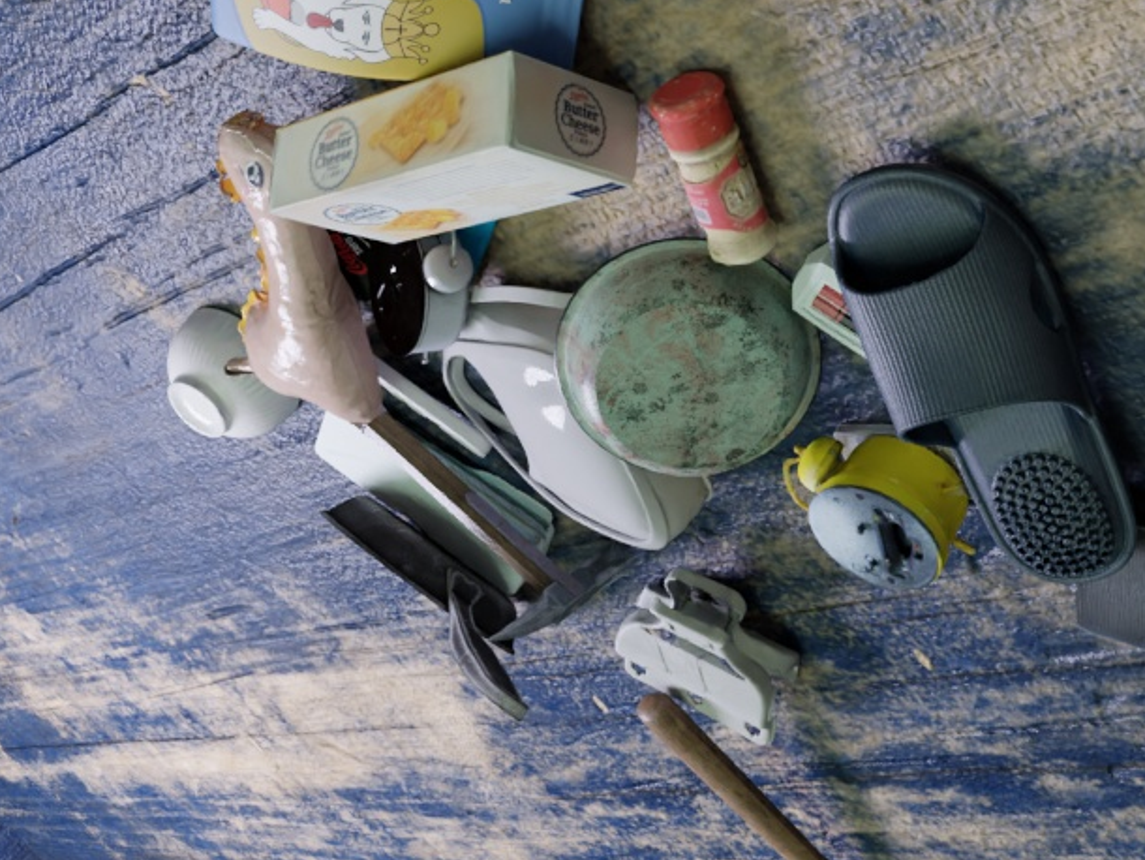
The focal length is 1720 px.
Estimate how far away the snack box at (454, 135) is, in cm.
100.5
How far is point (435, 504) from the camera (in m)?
1.293
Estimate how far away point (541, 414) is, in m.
1.110
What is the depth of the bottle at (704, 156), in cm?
94.6
